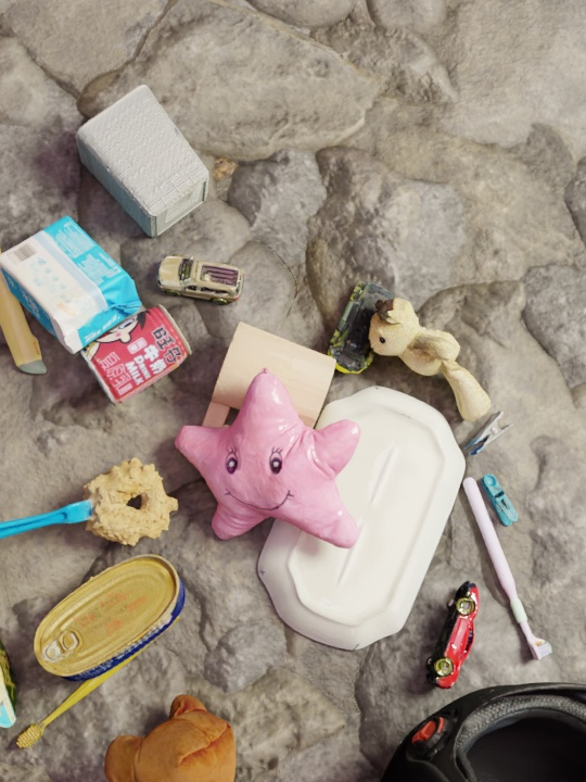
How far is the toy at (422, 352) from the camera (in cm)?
99.7
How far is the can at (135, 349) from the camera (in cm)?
98.9
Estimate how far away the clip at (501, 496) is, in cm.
100.7
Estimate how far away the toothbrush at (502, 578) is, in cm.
99.5
